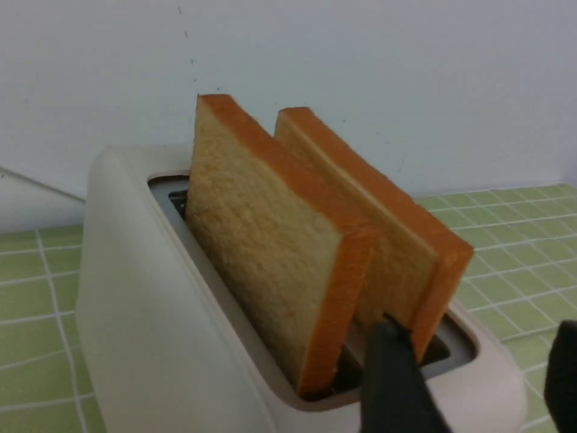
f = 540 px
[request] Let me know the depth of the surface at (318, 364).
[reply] roughly 7.6 in
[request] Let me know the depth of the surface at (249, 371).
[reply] roughly 7.4 in
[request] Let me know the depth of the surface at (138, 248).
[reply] roughly 9.6 in
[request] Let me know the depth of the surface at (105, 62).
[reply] roughly 16.7 in
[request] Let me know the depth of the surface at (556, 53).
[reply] roughly 26.9 in
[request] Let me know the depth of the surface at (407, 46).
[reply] roughly 22.2 in
